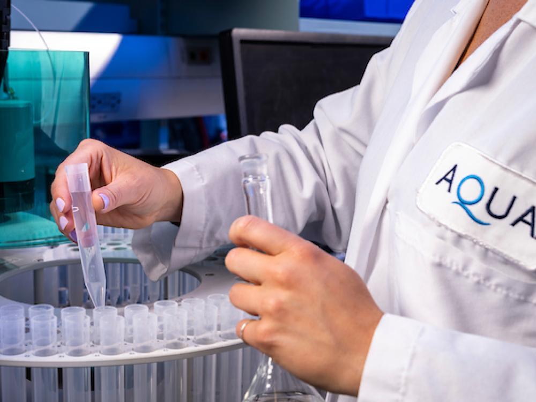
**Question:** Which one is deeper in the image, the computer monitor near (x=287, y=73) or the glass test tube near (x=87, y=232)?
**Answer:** The computer monitor.

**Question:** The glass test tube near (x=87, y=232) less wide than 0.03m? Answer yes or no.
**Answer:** Yes.

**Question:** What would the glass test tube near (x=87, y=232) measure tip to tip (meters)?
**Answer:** ~0.123m.

